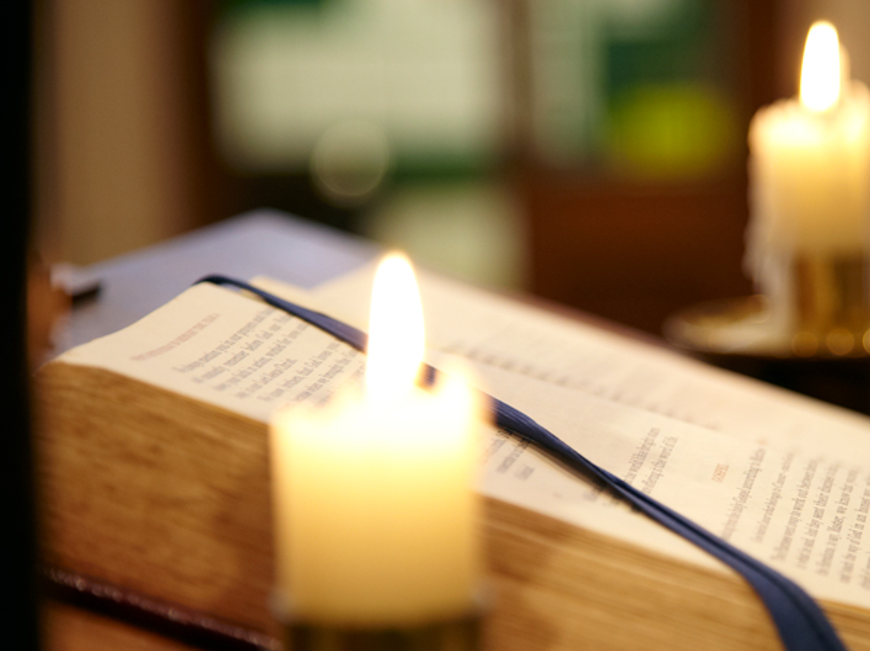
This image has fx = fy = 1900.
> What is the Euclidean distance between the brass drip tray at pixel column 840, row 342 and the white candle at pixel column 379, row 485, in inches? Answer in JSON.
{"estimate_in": 11.5}
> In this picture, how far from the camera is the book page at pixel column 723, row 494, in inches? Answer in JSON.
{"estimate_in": 17.3}
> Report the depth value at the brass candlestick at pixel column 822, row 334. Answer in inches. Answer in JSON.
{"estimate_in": 24.4}
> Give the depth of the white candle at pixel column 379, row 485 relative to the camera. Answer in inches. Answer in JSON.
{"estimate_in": 13.5}
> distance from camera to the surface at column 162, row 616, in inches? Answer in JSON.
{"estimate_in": 16.9}
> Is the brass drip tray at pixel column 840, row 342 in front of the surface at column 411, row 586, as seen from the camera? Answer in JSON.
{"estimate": false}
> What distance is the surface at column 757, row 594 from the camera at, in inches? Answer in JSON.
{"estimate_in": 16.0}
